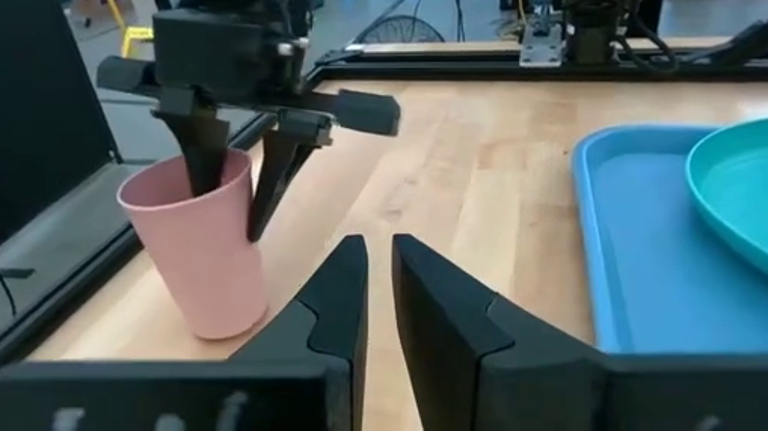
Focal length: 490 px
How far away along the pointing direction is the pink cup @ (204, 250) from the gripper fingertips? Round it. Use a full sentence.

Projected onto the approach axis, the distance from the fingertips to the pink cup @ (204, 250) comes to 6 in.

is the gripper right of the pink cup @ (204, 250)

yes

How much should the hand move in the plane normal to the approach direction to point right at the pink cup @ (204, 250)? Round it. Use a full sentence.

The in-plane displacement from the gripper axis to the pink cup @ (204, 250) amounts to 3 in to the left and 3 in down.

